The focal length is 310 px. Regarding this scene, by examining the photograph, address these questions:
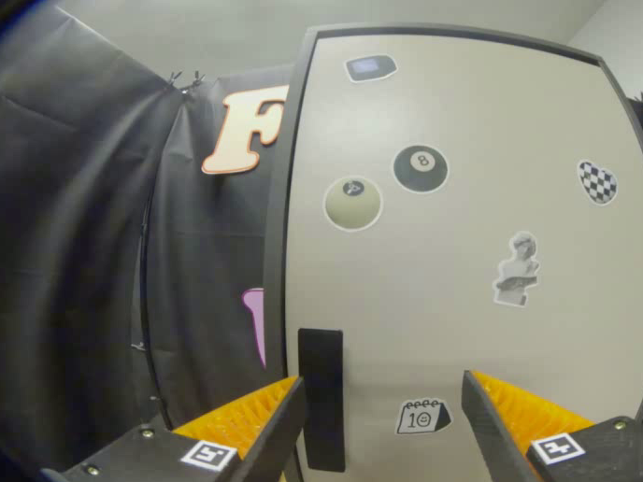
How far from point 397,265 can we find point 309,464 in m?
0.20

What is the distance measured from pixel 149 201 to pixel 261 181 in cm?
38.9

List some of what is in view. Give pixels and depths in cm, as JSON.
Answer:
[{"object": "black vertical handle", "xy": [321, 400], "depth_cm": 19.4}, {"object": "tall cabinet", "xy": [473, 283], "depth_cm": 18.8}]

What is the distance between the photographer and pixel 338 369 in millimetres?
197

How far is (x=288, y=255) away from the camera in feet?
0.74

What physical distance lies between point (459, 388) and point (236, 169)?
790mm

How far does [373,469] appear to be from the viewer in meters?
0.17

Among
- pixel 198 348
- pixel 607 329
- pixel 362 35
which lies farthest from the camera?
pixel 198 348

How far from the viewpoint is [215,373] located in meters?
0.69

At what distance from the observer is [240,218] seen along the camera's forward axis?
0.76 metres

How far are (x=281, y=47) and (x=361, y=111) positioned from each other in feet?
3.65

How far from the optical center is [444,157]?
21.3cm

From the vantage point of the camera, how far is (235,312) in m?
0.71

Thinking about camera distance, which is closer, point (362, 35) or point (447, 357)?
point (447, 357)

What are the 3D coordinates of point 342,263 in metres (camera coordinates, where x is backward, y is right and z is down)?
(-0.214, 0.014, 0.018)

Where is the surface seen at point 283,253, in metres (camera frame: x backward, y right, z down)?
(-0.224, -0.028, 0.010)

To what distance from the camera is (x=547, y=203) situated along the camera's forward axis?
0.18 metres

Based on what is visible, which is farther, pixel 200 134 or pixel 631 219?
pixel 200 134
